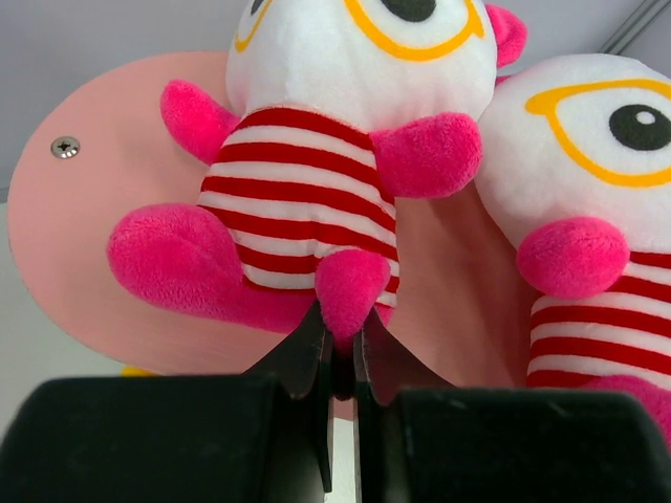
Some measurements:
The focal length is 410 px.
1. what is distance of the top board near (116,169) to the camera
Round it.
20 cm
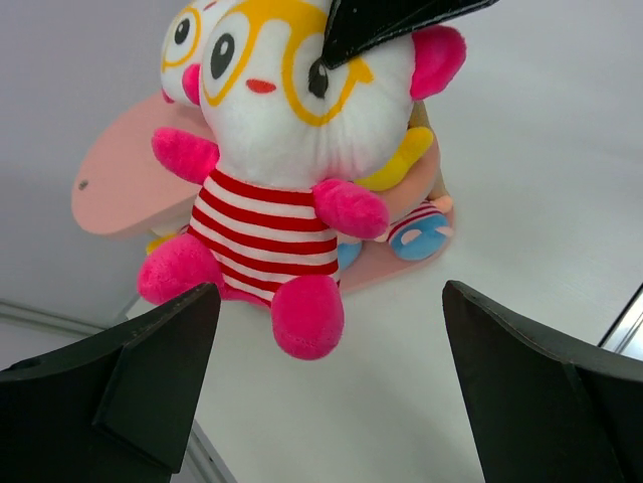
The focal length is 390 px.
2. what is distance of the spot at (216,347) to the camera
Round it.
71 cm
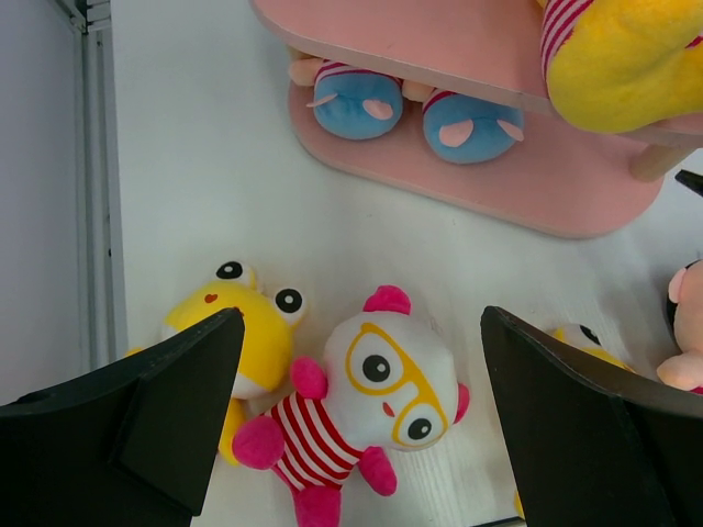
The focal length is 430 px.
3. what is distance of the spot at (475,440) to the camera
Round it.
38 cm
